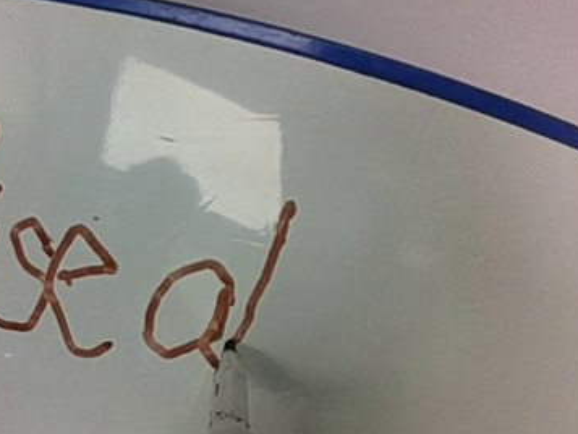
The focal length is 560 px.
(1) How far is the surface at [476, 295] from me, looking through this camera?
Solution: roughly 14.0 cm
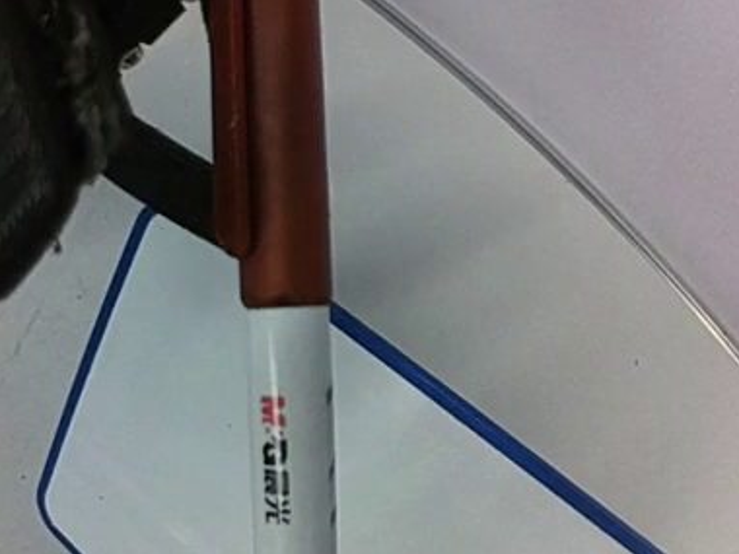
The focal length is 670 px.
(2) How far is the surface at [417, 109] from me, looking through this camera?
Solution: roughly 62.1 cm
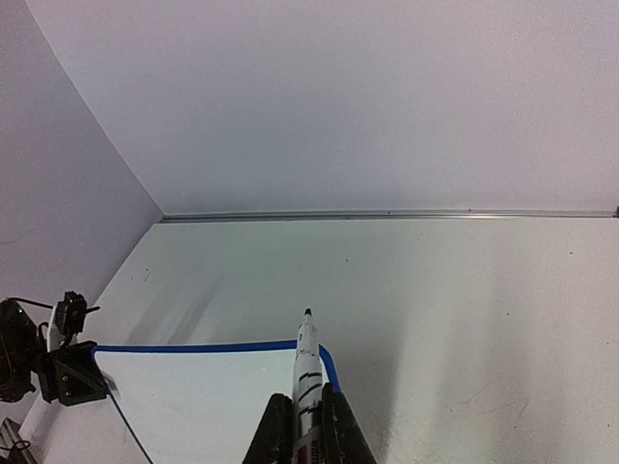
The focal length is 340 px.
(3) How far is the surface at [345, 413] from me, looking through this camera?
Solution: roughly 7.6 cm
